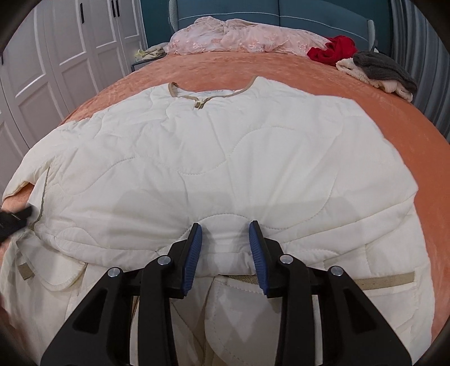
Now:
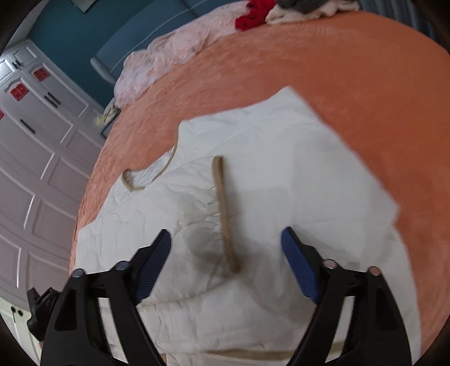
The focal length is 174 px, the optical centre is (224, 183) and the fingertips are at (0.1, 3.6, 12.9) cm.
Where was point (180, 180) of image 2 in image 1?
[252, 106]
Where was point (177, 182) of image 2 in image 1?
[248, 106]
